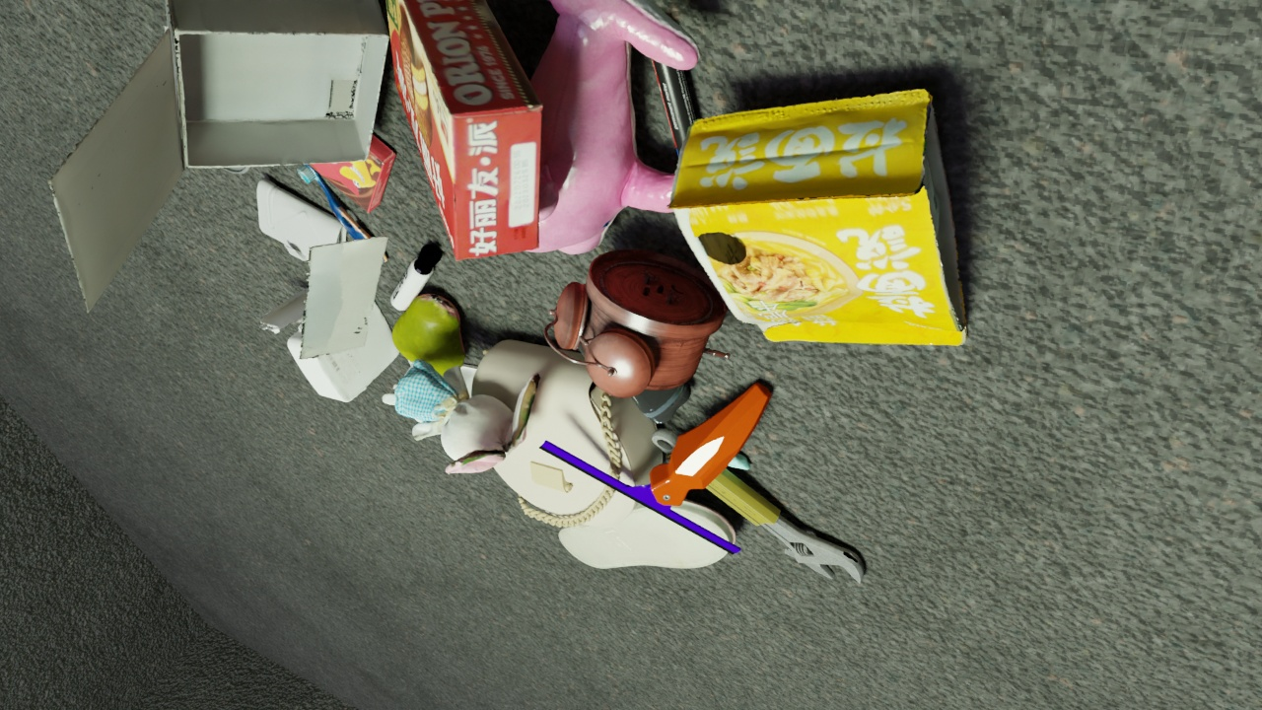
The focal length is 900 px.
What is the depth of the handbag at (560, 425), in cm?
99.2
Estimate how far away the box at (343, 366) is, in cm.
110.8
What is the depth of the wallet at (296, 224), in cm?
103.5
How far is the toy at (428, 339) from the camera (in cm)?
102.5
